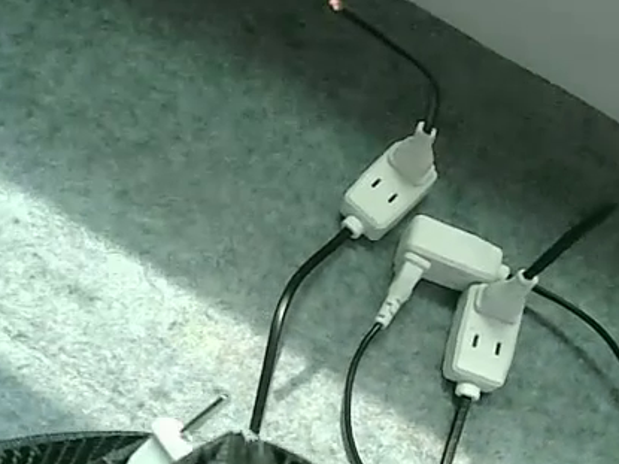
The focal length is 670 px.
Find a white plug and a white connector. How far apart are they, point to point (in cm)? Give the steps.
White plug: pixel (398, 179), depth ≈ 35.0 cm
White connector: pixel (485, 330), depth ≈ 33.3 cm
Difference across the image ≈ 8.8 cm
Depth difference = 35.0 - 33.3 = 1.7 cm
Total distance = sqrt(difference across the image^2 + depth difference^2) = sqrt(8.8^2 + 1.7^2) = 9.0 cm
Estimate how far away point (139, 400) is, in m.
0.32
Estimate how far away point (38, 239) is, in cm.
33.1
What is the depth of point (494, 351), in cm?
33.1
